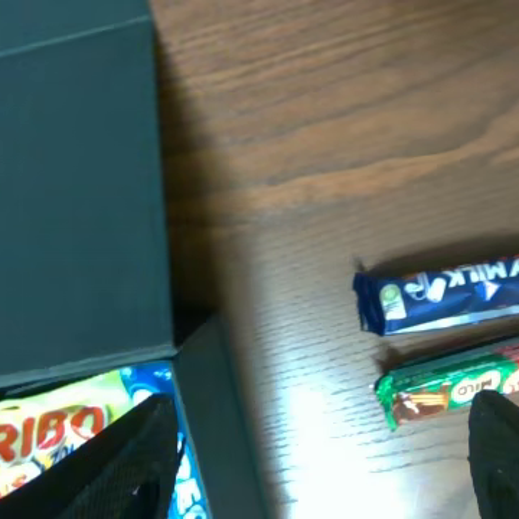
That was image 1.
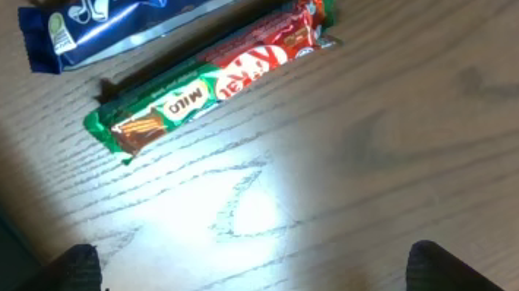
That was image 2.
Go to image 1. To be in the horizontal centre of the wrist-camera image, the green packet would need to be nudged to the left.
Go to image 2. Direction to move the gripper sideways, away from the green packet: right.
